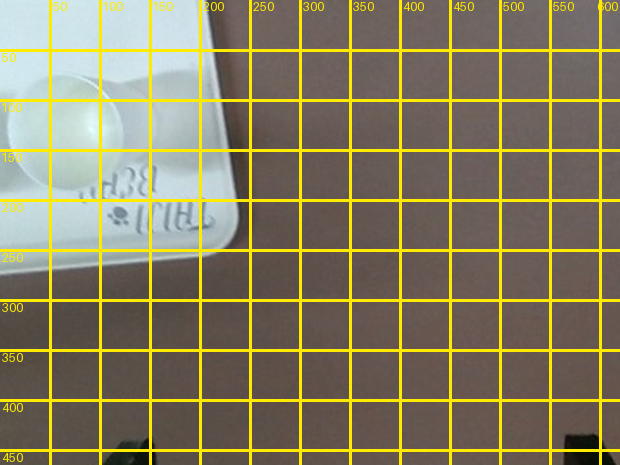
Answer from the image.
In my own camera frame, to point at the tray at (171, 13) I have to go up.
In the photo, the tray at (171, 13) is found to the left of the gripper.
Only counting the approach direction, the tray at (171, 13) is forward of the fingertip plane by three hundred sixty-three millimetres.
